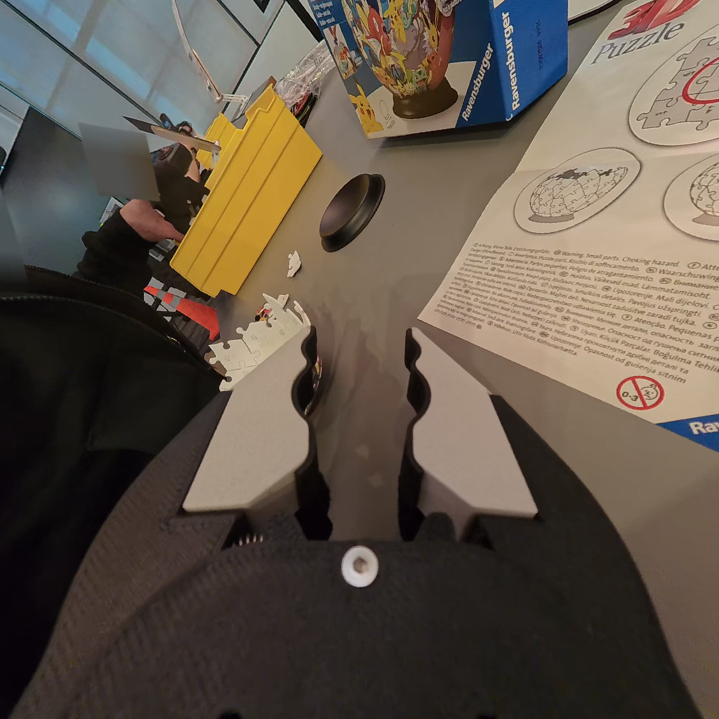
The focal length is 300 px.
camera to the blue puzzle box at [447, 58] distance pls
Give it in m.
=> 0.187 m
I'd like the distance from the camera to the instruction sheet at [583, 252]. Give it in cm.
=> 13.3 cm
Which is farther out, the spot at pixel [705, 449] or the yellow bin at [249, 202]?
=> The yellow bin at [249, 202]
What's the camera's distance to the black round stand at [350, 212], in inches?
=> 11.5 in
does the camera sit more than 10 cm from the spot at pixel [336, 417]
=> Yes
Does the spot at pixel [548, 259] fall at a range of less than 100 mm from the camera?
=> No
